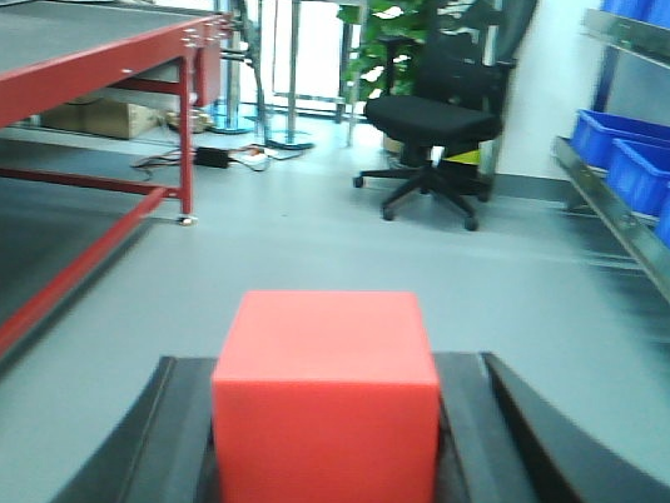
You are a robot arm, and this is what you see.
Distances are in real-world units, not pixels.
Q1. distance from the spot at 19,257 to the spot at 512,330?
A1. ~1.67m

Q2. distance from the spot at 46,3 to the spot at 238,397?
A2. ~2.76m

Q3. distance from the spot at 552,323 to the spot at 639,422?
A3. ~0.45m

